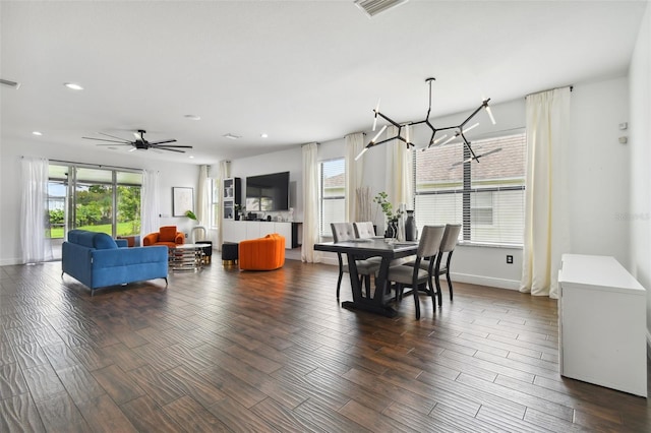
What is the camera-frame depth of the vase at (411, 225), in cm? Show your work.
Opposite edges: (410, 209), (411, 240)
Real span across the view: about 40.1 cm
Span in pixels = sqrt((411 - 410)^2 + (240 - 209)^2) = 31 px
Focal length: about 300 px
Distance from the camera = focal length * real span / span in pixels = 300 * 40.1 / 31 = 388.1 cm
